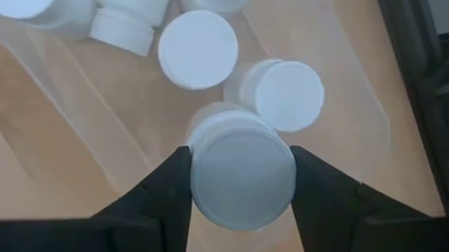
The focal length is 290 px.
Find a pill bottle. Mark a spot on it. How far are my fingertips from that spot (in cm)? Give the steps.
Where the fingertips would meet: at (233, 166), depth ~ 10.9 cm
Pill bottle: at (241, 175), depth ~ 9.3 cm
Forward = object depth - fingertip depth = 9.3 - 10.9 = -1.6 cm
Right of the fingertips ~ 0.1 cm
Down from the fingertips ~ 0.0 cm
Total distance = sqrt(forward**2 + right**2 + down**2) = sqrt((-1.6)**2 + 0.1**2 + 0.0**2) = 1.6 cm
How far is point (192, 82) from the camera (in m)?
0.14
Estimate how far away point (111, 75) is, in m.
0.20
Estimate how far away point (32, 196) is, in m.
0.21
